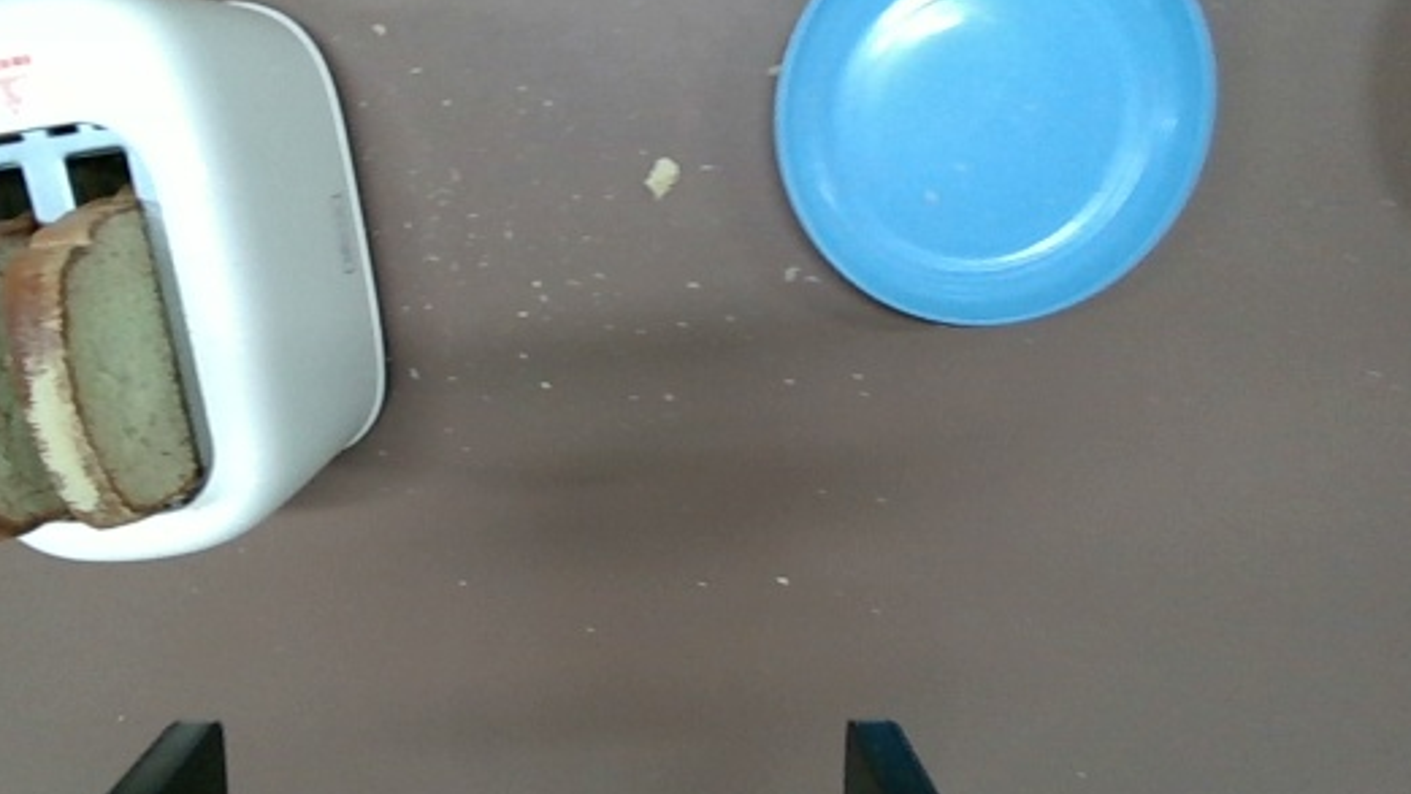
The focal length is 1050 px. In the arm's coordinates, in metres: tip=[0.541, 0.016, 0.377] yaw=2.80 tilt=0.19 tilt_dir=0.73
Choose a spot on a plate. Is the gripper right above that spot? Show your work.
Plate: pixel (995, 90)
Spot straight below the gripper: (652, 279)
Gap right in the image ~ 0.163 m
Gap up in the image ~ 0.092 m
Image right, in the arm's axes = (cos(yaw), sin(yaw)) = (cos(2.80), sin(2.80)) = (-0.942, 0.335)
Image up, in the arm's axes = (-sin(yaw), cos(yaw)) = (-0.335, -0.942)
Move = gap right * image right + gap up * image up = 0.163 * (-0.942, 0.335) + 0.092 * (-0.335, -0.942) = (-0.184, -0.032) m
New position = tip + move = (0.541, 0.016) + (-0.184, -0.032) = (0.357, -0.016) m
Length of the move = sqrt((-0.184)**2 + (-0.032)**2) = 0.187 m
Lined up (within 0.02 m)? 0.187 >= 0.02, so no
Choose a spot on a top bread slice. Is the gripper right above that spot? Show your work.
Top bread slice: pixel (88, 321)
Spot straight below the gripper: (652, 279)
Gap right in the image ~ -0.174 m
Gap up in the image ~ 0.027 m, ignoring height (the point only appears below the landing spot because of the viewpoint)
Image right, in the arm's axes = (cos(yaw), sin(yaw)) = (cos(2.80), sin(2.80)) = (-0.942, 0.335)
Image up, in the arm's axes = (-sin(yaw), cos(yaw)) = (-0.335, -0.942)
Move = gap right * image right + gap up * image up = -0.174 * (-0.942, 0.335) + 0.027 * (-0.335, -0.942) = (0.155, -0.084) m
New position = tip + move = (0.541, 0.016) + (0.155, -0.084) = (0.696, -0.068) m
Length of the move = sqrt(0.155**2 + (-0.084)**2) = 0.176 m
Lined up (within 0.02 m)? 0.176 >= 0.02, so no
